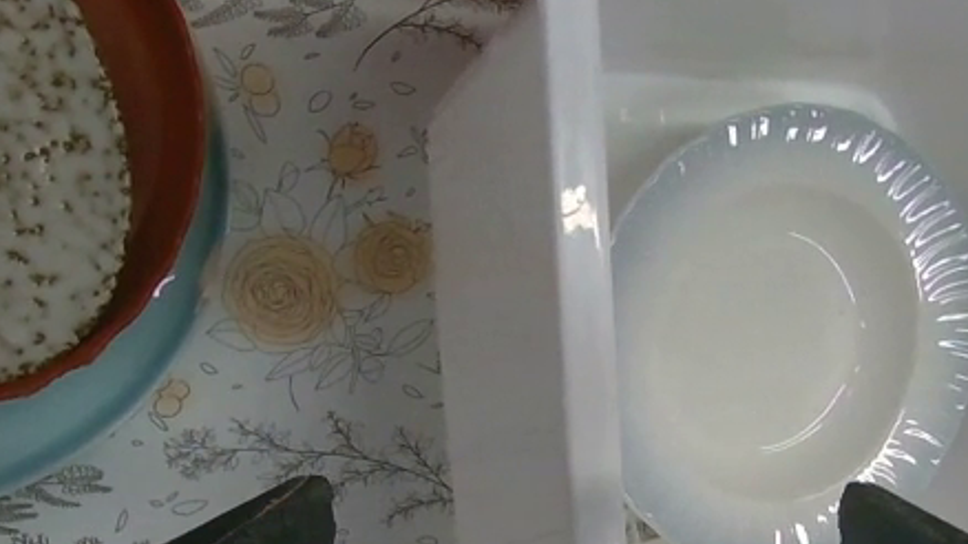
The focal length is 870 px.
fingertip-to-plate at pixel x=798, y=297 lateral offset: right: 0.087 m
